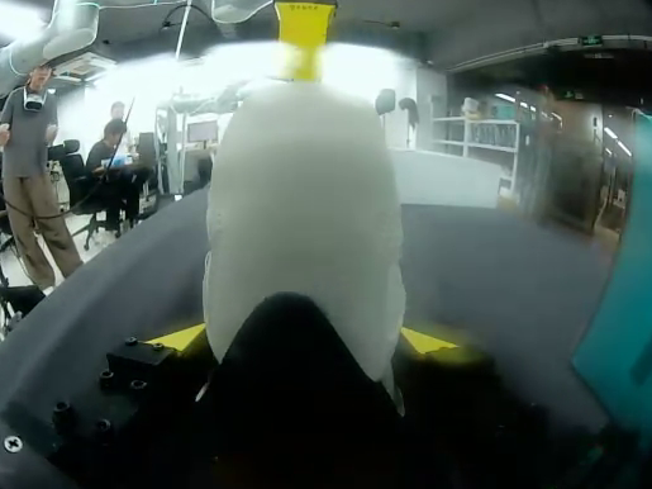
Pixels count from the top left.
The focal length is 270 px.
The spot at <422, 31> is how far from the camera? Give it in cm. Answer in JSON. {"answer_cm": 348.9}
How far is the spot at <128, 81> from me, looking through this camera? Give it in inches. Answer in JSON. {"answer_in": 116.1}
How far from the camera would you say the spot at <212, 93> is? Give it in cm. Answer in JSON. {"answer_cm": 153.0}
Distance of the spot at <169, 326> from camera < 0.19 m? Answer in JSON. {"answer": true}
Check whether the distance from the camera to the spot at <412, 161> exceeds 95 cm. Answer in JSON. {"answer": false}
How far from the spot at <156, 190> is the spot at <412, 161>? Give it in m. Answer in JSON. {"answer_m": 2.148}
